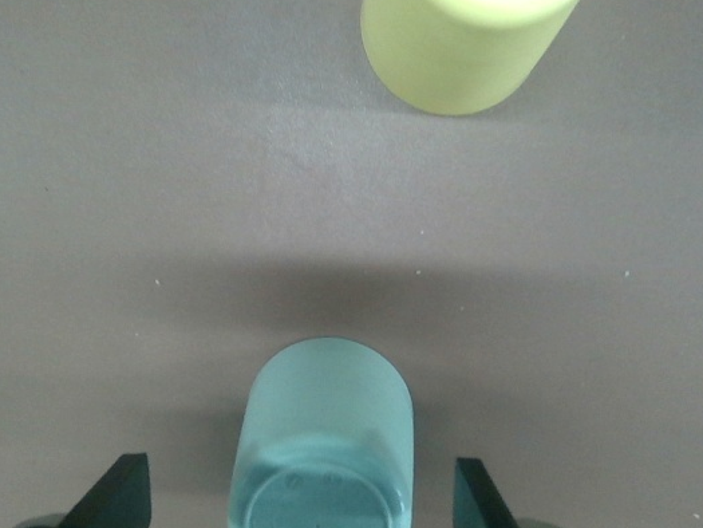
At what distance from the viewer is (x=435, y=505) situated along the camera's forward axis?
0.234 m

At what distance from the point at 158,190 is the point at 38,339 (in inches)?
3.50

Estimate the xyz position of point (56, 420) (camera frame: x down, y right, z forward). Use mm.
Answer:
(72, -137, 234)

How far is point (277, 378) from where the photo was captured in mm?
201

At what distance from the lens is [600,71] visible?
214 millimetres

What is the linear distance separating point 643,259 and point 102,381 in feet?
0.800

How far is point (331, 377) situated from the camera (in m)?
0.193

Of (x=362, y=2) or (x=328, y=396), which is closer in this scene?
(x=328, y=396)

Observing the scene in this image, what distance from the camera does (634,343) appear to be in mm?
224

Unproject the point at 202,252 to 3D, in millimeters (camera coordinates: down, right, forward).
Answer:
(-5, -65, 224)

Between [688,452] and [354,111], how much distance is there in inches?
8.25

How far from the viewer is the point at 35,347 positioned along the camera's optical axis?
9.06 inches

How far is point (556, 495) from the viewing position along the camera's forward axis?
0.232 meters

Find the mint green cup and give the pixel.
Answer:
[322,475]

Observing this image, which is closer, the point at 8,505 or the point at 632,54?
the point at 632,54

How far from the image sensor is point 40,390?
232 millimetres

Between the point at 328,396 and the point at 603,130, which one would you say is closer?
the point at 328,396

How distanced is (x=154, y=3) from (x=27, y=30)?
0.183 ft
